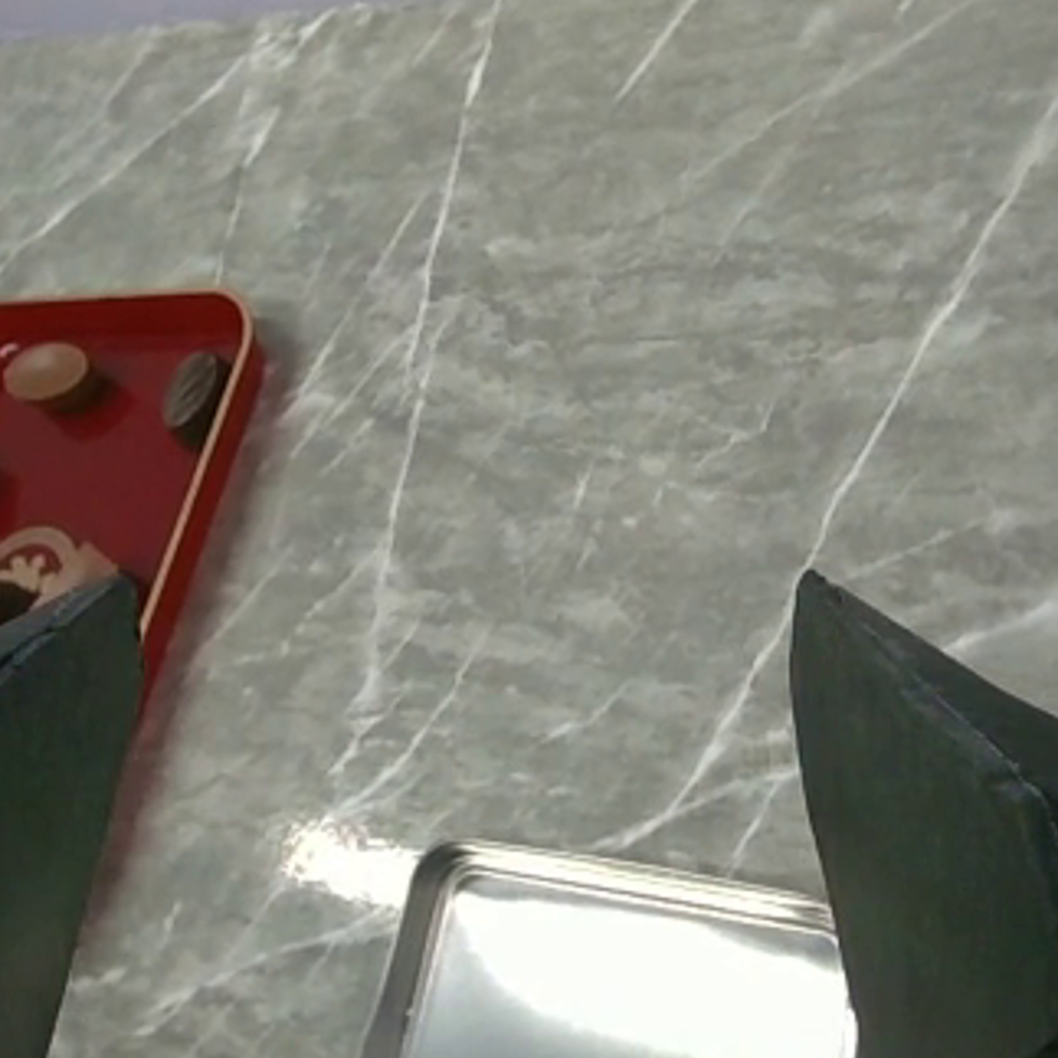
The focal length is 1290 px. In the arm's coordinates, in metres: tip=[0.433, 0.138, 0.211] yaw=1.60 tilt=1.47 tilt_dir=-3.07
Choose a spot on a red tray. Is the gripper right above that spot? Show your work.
Red tray: pixel (96, 476)
Spot straight below the gripper: (830, 957)
Error right in the picture ≈ -0.248 m
Error up in the picture ≈ 0.189 m
Picture right, in the arm's axes = (cos(yaw), sin(yaw)) = (cos(1.60), sin(1.60)) = (-0.029, 1.000)
Picture up, in the arm's axes = (-sin(yaw), cos(yaw)) = (-1.000, -0.029)
Move = error right × picture right + error up × picture up = -0.248 × (-0.029, 1.000) + 0.189 × (-1.000, -0.029) = (-0.182, -0.253) m
Goal = tip + move = (0.433, 0.138) + (-0.182, -0.253) = (0.251, -0.115) m
Distance to move = √((-0.182)² + (-0.253)²) = 0.312 m
Lined up (within 0.02 m)? 0.312 ≥ 0.02, so no
